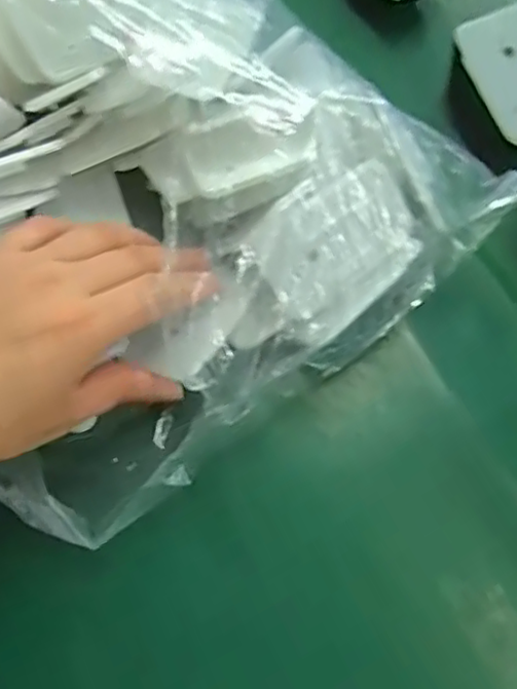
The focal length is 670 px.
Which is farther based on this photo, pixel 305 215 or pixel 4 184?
pixel 4 184

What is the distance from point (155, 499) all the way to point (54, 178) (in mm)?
158

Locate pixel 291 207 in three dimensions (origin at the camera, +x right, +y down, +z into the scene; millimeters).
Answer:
(13, -55, 272)

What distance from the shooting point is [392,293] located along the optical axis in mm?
290

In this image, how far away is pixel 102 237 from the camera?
0.28m

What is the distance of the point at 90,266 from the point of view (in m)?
0.27

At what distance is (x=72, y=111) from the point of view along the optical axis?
0.31 meters

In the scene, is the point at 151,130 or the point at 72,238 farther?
the point at 151,130

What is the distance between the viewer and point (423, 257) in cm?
29.4

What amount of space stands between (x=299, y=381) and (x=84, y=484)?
0.344ft

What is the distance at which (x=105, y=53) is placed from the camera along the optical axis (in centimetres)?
29.3

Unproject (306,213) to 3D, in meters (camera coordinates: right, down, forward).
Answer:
(0.020, -0.054, 0.273)

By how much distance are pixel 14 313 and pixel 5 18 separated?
131 mm

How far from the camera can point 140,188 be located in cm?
33.9

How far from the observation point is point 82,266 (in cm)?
26.6

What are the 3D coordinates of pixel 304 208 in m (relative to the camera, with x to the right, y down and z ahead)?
(0.019, -0.055, 0.272)

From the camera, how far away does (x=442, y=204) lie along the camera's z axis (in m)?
0.29

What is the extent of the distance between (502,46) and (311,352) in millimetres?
183

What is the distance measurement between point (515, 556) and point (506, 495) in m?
0.03

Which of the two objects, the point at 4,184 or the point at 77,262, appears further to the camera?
the point at 4,184
